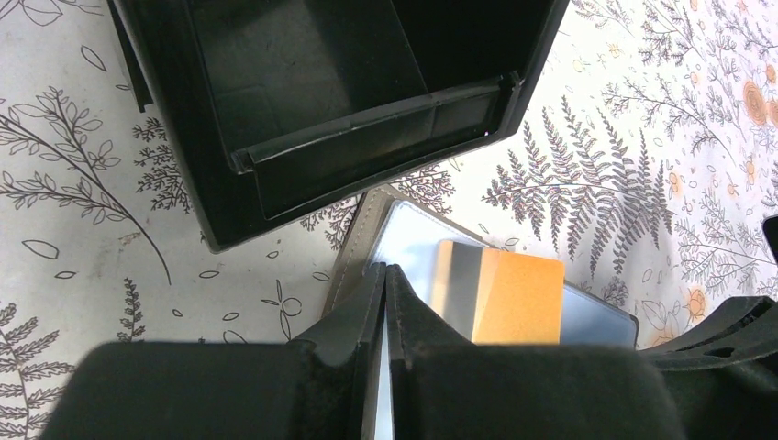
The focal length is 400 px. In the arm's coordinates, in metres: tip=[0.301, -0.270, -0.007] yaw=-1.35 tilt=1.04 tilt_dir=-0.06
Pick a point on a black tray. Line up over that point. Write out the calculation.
Black tray: at (319, 93)
Going straight down, the gripper lands at: (378, 273)
Error right in the image: about -0.024 m
Error up in the image: about 0.069 m
Image right, in the arm's axes = (cos(yaw), sin(yaw)) = (cos(-1.35), sin(-1.35)) = (0.219, -0.976)
Image up, in the arm's axes = (-sin(yaw), cos(yaw)) = (0.976, 0.219)
Move = error right * image right + error up * image up = -0.024 * (0.219, -0.976) + 0.069 * (0.976, 0.219) = (0.062, 0.039) m
Goal = tip + move = (0.301, -0.270) + (0.062, 0.039) = (0.363, -0.231) m
Length of the move = sqrt(0.062^2 + 0.039^2) = 0.073 m
Lined up before moving (within 0.02 m)? 0.073 >= 0.02, so no
